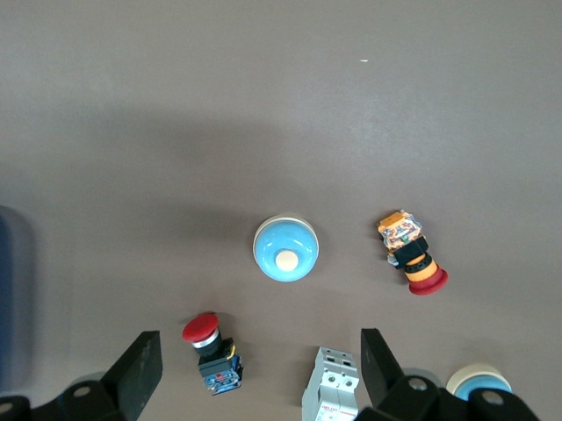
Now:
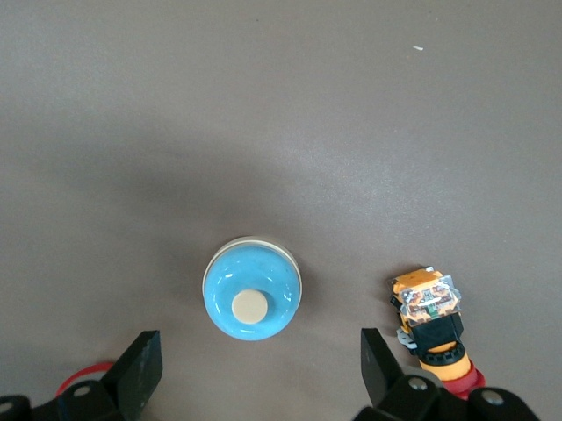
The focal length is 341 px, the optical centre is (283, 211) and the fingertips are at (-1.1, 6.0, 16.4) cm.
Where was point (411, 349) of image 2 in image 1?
[395, 266]
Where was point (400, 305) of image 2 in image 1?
[383, 240]
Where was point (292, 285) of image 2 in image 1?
[311, 241]
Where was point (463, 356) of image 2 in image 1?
[430, 262]
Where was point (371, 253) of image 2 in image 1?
[360, 208]
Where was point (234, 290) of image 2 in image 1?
[275, 252]
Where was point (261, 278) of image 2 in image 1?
[290, 241]
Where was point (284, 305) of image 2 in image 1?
[308, 255]
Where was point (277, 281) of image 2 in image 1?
[300, 241]
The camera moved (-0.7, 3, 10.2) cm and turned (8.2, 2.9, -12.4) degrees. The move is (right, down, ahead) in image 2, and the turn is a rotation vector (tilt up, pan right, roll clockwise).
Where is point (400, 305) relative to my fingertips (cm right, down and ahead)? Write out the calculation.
Same point in image 1: (383, 240)
Lens distortion: small
Without the rotation = (383, 240) rotated by (-8.2, -2.9, 12.4) degrees = (353, 309)
Shift in x = 353 − 400 = -47 px
Pixels from centre = 353 − 283 = 70 px
Depth = (focal length × move right − pixels from centre × move ahead) ÷ shift = (341 × (-0.7) − 70 × 10.2) ÷ (-47) = (-238.7 − 714) ÷ (-47) = -952.7 ÷ (-47) = 20.3 cm
Right of the camera = (x − centre x) × depth ÷ focal length = (400 − 283) × 20.3 ÷ 341 = 7.0 cm
Down from the camera = (y − centre y) × depth ÷ focal length = (305 − 211) × 20.3 ÷ 341 = 5.6 cm
Offset = (right, down, depth) − fingertips = (7.0, 5.6, 20.3) − (-1.1, 6.0, 16.4) = (8.1, -0.4, 3.9) cm
Between the fingers? no
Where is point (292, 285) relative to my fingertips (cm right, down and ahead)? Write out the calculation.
Same point in image 1: (311, 241)
Lens distortion: small, but there's too little parallax to triangulate reliably
Depth ≈ 19.9 cm
Right of the camera = (x − centre x) × depth ÷ focal length = (292 − 283) × 19.9 ÷ 341 = 0.5 cm
Down from the camera = (y − centre y) × depth ÷ focal length = (285 − 211) × 19.9 ÷ 341 = 4.3 cm
Offset = (right, down, depth) − fingertips = (0.5, 4.3, 19.9) − (-1.1, 6.0, 16.4) = (1.6, -1.7, 3.5) cm
Between the fingers? no
